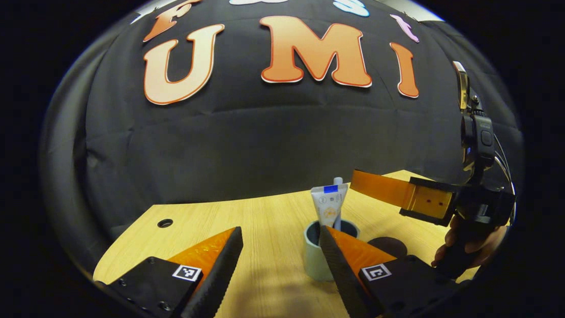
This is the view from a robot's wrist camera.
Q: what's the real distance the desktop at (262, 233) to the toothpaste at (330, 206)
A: Just about 23.1 cm.
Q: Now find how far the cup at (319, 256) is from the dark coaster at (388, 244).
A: Best guess: 19.4 cm.
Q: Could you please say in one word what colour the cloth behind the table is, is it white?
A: Black
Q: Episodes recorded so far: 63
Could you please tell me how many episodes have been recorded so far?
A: 63 episodes
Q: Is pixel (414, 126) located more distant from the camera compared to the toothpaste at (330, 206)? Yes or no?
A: Yes
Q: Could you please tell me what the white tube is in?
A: The white tube is in the cup on the table.
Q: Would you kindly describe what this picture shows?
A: A gripper reaches towards a cup holding a white tube on a wooden table, with another hand-held gripper at the right and a black cloth with large letters behind.
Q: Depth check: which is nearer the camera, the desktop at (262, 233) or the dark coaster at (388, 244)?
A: Looks like the dark coaster.
